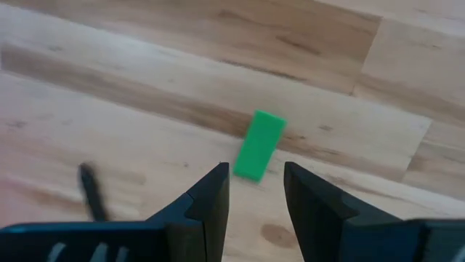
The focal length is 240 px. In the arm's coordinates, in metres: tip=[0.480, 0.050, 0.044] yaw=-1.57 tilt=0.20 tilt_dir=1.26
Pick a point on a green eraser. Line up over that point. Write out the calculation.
Green eraser: at (265, 131)
Where the gripper would land: (266, 140)
Offset right in the picture ≈ -0.002 m
Offset up in the picture ≈ 0.006 m
Picture right, in the arm's axes = (cos(yaw), sin(yaw)) = (cos(-1.57), sin(-1.57)) = (0.001, -1.000)
Picture up, in the arm's axes = (-sin(yaw), cos(yaw)) = (1.000, 0.001)
Move = offset right * picture right + offset up * picture up = -0.002 * (0.001, -1.000) + 0.006 * (1.000, 0.001) = (0.006, 0.002) m
Goal = tip + move = (0.480, 0.050) + (0.006, 0.002) = (0.486, 0.052) m
Distance to move = sqrt(0.006^2 + 0.002^2) = 0.006 m
Lined up already (within 0.02 m)? 0.006 < 0.02, so yes
